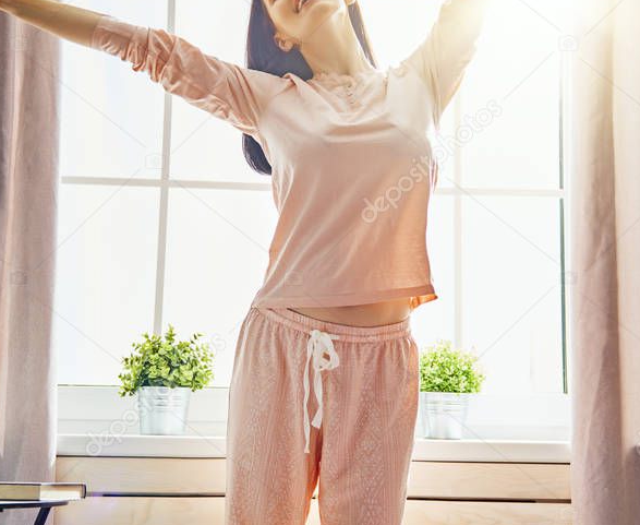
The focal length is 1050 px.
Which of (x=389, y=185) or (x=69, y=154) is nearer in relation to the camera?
(x=389, y=185)

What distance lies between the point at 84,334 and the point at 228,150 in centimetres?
57

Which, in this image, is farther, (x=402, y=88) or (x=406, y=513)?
(x=406, y=513)

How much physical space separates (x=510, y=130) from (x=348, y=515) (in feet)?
4.32

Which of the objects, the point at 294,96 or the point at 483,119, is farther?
the point at 483,119

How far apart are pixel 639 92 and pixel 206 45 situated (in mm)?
1068

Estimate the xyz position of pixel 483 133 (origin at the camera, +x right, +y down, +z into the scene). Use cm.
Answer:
(42, -33, 267)

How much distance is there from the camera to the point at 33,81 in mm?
2408

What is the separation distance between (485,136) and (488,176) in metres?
0.10

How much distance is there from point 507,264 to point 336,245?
3.21 feet

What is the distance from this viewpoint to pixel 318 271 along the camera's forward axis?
69.3 inches

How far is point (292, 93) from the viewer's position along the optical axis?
1920 mm

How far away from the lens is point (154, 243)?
260 centimetres

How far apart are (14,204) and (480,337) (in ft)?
3.80

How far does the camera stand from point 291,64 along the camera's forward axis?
2.06 metres

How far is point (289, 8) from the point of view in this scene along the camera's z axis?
1995mm

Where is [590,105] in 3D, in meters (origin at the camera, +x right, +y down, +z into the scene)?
(0.63, -0.37, 2.41)

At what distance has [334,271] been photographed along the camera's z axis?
1758mm

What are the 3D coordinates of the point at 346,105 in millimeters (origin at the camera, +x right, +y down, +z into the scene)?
(48, -286, 1897)

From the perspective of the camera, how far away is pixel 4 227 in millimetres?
2341

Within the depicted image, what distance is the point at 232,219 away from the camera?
2.61m
